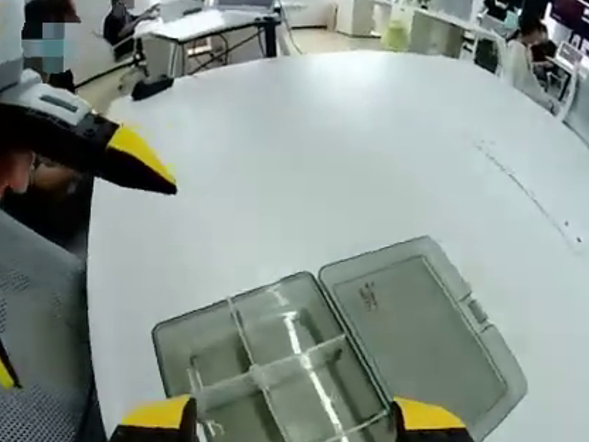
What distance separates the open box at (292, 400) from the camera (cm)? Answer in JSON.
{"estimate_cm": 18.3}
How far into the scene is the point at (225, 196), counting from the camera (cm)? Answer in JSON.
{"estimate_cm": 32.4}
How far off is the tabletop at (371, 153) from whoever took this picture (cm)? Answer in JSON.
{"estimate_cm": 38.1}
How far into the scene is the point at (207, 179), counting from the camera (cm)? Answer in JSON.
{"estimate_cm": 34.4}
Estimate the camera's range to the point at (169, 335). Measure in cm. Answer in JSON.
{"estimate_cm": 17.5}
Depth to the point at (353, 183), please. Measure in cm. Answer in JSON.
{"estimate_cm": 33.8}
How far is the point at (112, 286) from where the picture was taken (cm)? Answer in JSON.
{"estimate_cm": 24.5}
